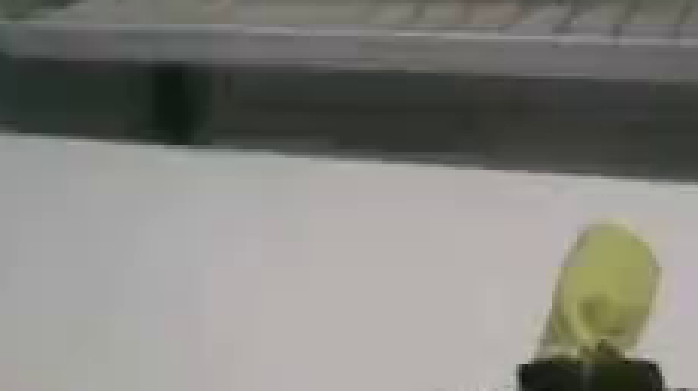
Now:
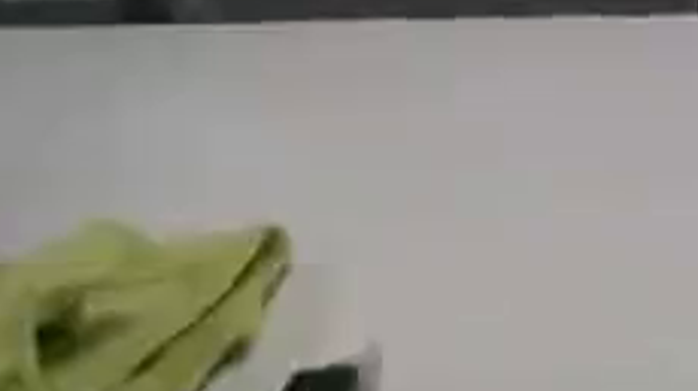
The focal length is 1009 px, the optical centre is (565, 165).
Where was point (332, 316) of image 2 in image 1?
out of view
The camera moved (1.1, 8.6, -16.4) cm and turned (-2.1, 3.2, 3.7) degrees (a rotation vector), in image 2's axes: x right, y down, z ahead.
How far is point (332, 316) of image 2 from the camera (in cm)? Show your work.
Same point in image 1: out of view, so can't triangulate
Estimated depth ~ 36.7 cm
